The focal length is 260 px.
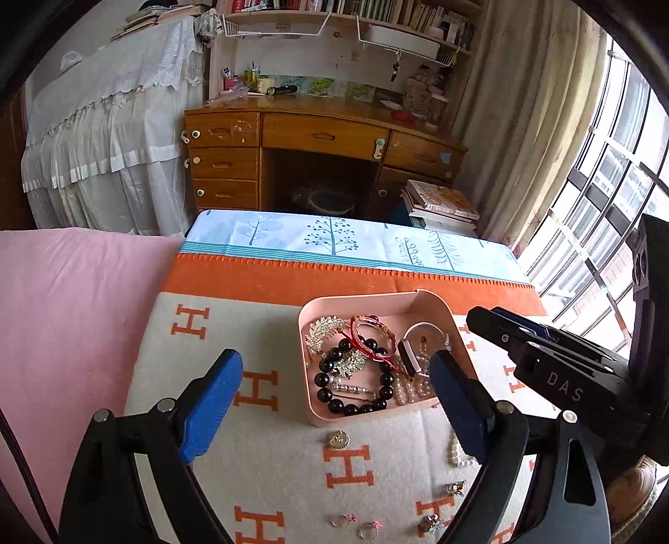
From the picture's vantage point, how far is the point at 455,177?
3.155 ft

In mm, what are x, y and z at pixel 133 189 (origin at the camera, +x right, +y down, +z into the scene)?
(-919, -436, 862)

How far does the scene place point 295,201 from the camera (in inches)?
48.45

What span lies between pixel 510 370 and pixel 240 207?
116.1cm

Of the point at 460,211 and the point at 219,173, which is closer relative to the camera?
the point at 460,211

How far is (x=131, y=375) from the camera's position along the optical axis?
0.315m

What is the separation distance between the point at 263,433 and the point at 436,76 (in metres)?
1.523

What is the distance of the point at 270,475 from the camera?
0.182m

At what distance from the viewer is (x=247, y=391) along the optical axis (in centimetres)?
23.3

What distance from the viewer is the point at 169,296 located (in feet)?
0.938

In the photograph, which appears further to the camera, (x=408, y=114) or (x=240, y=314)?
(x=408, y=114)

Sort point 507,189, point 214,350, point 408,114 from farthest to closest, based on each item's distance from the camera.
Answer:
point 408,114, point 507,189, point 214,350

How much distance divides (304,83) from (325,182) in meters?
0.602

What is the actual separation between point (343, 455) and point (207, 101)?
1.300 meters

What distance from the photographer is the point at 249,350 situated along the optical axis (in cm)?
26.3

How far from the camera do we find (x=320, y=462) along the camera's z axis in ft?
0.649

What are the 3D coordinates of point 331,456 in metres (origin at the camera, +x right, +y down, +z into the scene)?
(-0.001, 0.162, 0.203)
